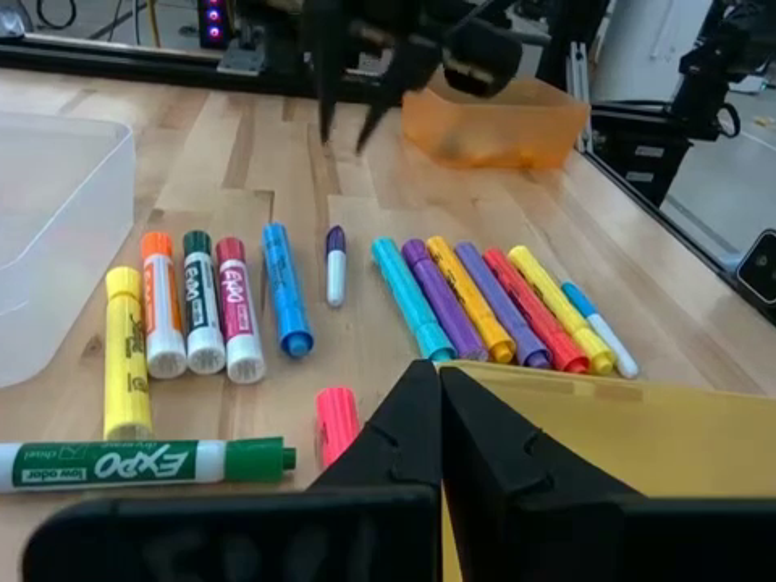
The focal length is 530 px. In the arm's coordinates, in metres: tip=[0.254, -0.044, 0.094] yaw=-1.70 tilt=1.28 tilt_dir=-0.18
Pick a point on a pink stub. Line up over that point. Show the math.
Pink stub: pixel (338, 424)
Going straight down, the gripper lands: below the image
Offset right in the image ≈ -0.020 m
Offset up in the image ≈ 0.077 m
Image right, in the arm's axes = (cos(yaw), sin(yaw)) = (cos(-1.70), sin(-1.70)) = (-0.129, -0.992)
Image up, in the arm's axes = (-sin(yaw), cos(yaw)) = (0.992, -0.129)
Move = offset right × image right + offset up × image up = -0.020 × (-0.129, -0.992) + 0.077 × (0.992, -0.129) = (0.079, 0.010) m
Goal = tip + move = (0.254, -0.044) + (0.079, 0.010) = (0.333, -0.034) m
Length of the move = √(0.079² + 0.010²) = 0.080 m
Lined up before moving (within 0.02 m)? 0.080 ≥ 0.02, so no
